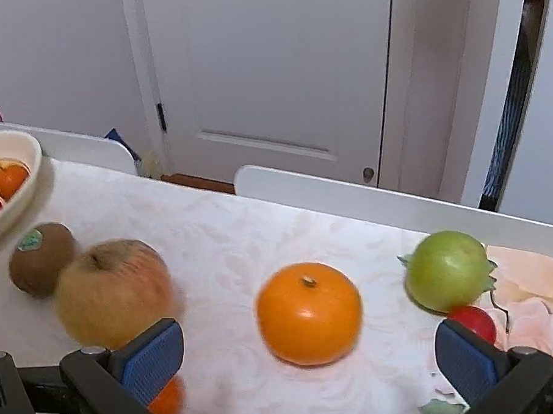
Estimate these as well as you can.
Is the big orange seen at [308, 309] too wide for the fingers, given they open to 3 inches?
[A] No
[B] Yes
Answer:
[A]
From the camera's view, compared with the big orange seen at [308, 309], is the green fruit seen at [451, 267] right or left?
[A] right
[B] left
Answer:
[A]
In the photo, is the bowl seen at [10, 146] right or left of the green fruit seen at [451, 267]?
[A] right
[B] left
Answer:
[B]
